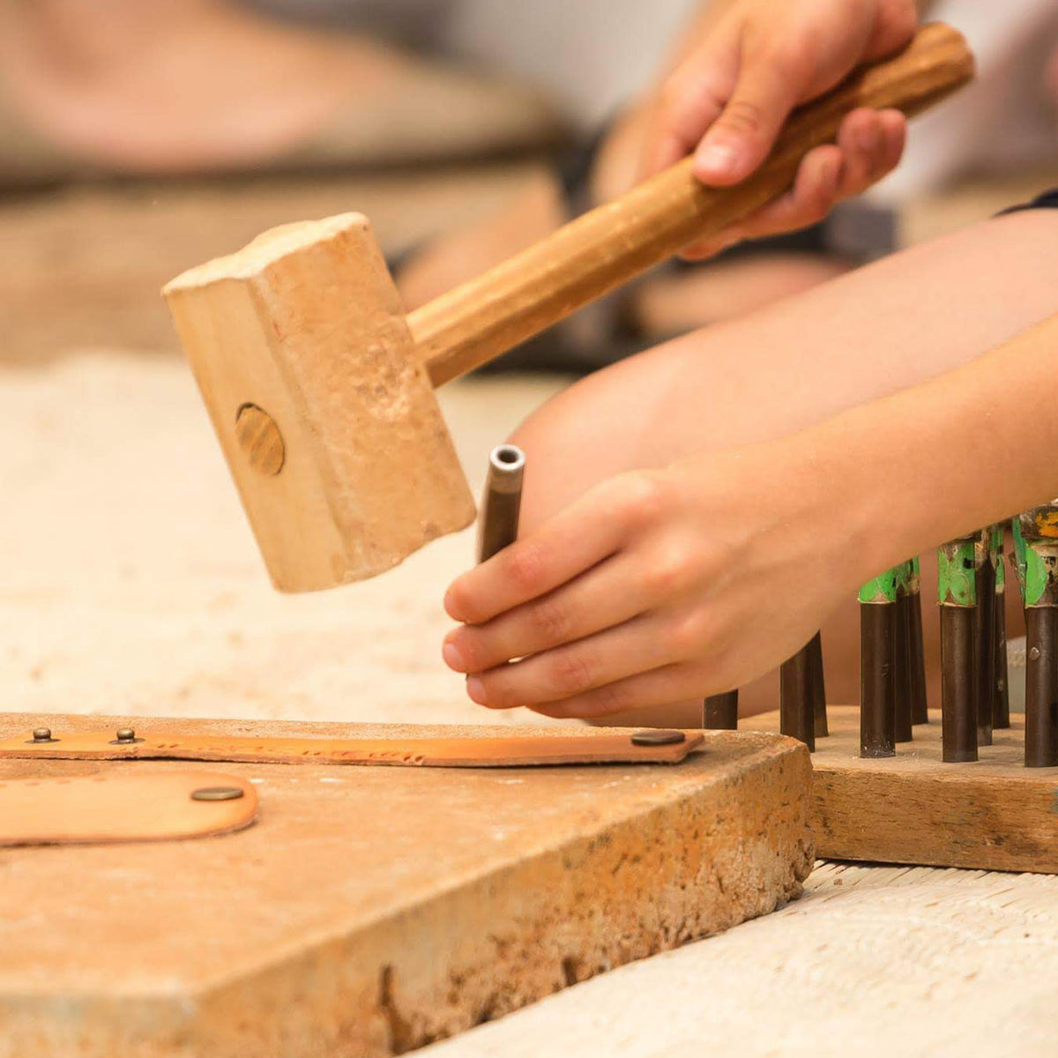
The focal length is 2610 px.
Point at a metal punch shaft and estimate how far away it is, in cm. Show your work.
Position in the image: (958, 649)
Edges: (958, 539), (958, 763)
Apparent size = 763 - 539 = 224 px
True size: about 7.8 cm
Depth = focal length * true size / apparent size = 2610 * 7.8 / 224 = 90.9 cm
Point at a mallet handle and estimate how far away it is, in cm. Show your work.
Position in the image: (661, 217)
Edges: (420, 353), (966, 48)
Apparent size = sqrt((966 - 420)^2 + (353 - 48)^2) = 625 px
True size: about 23.8 cm
Depth = focal length * true size / apparent size = 2610 * 23.8 / 625 = 99.4 cm
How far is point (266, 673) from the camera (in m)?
1.276
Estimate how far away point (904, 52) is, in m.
1.136
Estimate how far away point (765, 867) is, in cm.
83.8
